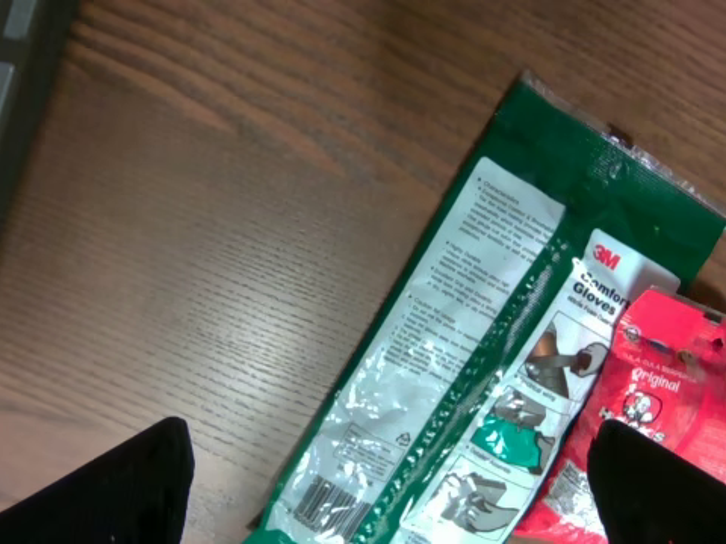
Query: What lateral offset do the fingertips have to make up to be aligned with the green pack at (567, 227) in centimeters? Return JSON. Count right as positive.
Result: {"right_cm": 9.6}
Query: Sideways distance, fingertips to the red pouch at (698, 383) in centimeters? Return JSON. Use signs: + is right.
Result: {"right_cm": 16.2}
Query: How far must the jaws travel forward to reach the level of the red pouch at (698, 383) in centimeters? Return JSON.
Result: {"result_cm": 12.9}
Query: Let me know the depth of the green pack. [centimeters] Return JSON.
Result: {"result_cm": 25.4}
